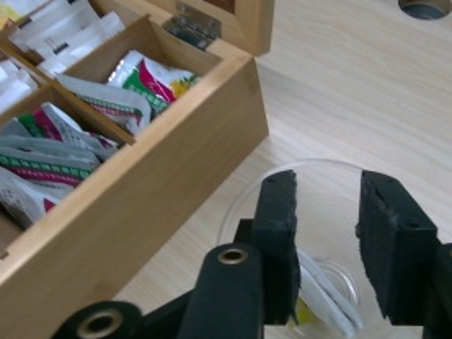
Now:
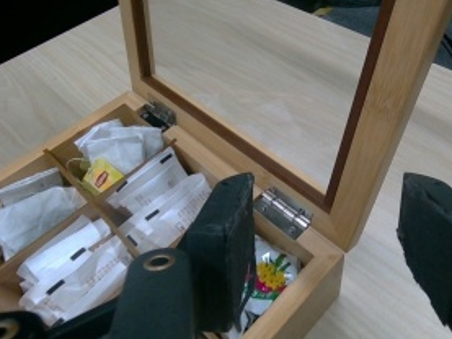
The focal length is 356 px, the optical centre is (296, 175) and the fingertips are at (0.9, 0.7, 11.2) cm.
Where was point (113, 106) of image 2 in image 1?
out of view
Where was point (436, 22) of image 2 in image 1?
out of view
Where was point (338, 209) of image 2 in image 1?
[240, 4]
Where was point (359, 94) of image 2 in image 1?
out of view
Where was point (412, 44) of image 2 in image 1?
out of view
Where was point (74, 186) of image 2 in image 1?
out of view
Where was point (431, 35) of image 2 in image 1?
out of view
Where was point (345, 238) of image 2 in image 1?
[252, 40]
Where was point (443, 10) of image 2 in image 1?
out of view
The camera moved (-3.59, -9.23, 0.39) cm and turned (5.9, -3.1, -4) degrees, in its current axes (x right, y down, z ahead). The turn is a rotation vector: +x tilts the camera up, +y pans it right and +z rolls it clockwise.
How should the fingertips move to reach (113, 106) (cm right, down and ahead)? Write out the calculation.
Same point in image 1: out of view, so can't triangulate
Depth ≈ 28.7 cm
Right of the camera ≈ -14.9 cm
Down from the camera ≈ -5.6 cm
From the fingertips = (right, down, depth) - fingertips = (-14.9, -5.6, 28.7) - (0.9, 0.7, 11.2) = (-15.8, -6.3, 17.5) cm
Would closing now pinch that exact spot? no
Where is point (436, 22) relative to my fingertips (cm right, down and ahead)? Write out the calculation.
Same point in image 1: out of view, so can't triangulate
Depth ≈ 12.3 cm
Right of the camera = (x - centre x) * depth / focal length = (436 - 296) * 12.3 / 356 = 4.8 cm
Down from the camera = (y - centre y) * depth / focal length = (22 - 175) * 12.3 / 356 = -5.3 cm
From the fingertips = (right, down, depth) - fingertips = (4.8, -5.3, 12.3) - (0.9, 0.7, 11.2) = (3.9, -6.0, 1.1) cm
Would closing now pinch that exact spot? no
